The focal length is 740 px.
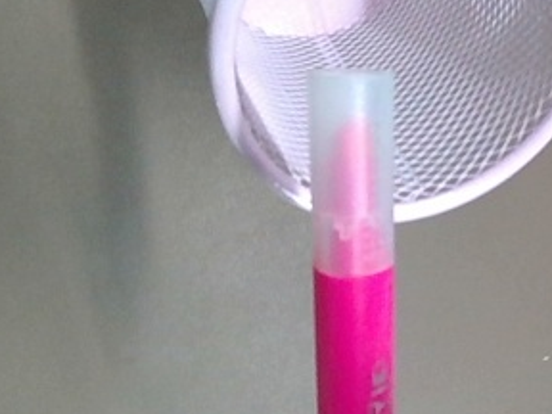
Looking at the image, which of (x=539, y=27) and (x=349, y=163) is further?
(x=539, y=27)

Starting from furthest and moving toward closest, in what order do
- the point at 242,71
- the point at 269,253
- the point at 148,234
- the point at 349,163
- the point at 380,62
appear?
the point at 269,253
the point at 148,234
the point at 380,62
the point at 242,71
the point at 349,163

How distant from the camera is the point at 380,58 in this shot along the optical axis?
234 mm

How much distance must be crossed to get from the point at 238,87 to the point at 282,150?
0.026 metres

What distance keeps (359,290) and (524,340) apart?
0.296 m

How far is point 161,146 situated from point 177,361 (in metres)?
0.111

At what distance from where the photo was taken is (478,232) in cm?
33.4

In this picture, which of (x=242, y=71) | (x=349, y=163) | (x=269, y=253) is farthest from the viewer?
(x=269, y=253)

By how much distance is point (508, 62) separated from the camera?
0.633 ft

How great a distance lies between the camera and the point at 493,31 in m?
0.202

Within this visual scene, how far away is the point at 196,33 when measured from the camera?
24.7 centimetres

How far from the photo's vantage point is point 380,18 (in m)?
0.248

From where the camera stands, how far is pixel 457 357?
389mm

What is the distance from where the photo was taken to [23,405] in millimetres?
327

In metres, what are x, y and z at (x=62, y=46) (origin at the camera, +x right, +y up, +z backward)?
(-0.063, 0.048, -0.240)

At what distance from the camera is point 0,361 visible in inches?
12.18

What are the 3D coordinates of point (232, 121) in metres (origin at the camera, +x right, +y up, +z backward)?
(-0.008, 0.017, -0.156)

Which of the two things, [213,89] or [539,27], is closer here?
[213,89]

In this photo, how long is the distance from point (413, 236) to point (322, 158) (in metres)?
0.203

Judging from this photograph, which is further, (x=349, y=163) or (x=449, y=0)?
(x=449, y=0)

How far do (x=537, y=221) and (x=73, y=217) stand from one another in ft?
0.670

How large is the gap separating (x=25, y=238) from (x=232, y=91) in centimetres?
15.2

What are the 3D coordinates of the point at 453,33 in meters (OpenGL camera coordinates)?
(0.053, 0.052, -0.217)
